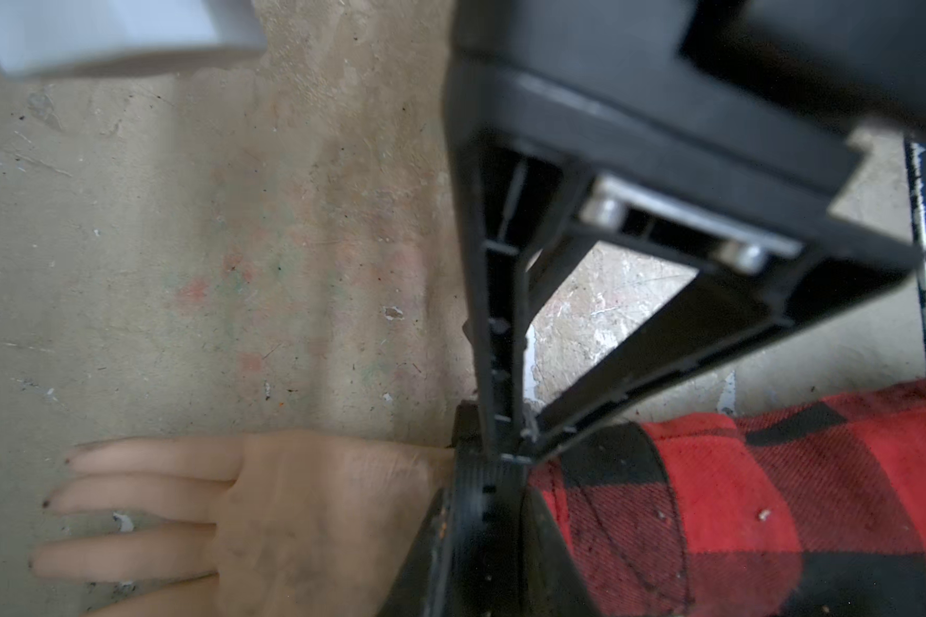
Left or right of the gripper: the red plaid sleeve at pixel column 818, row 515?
right
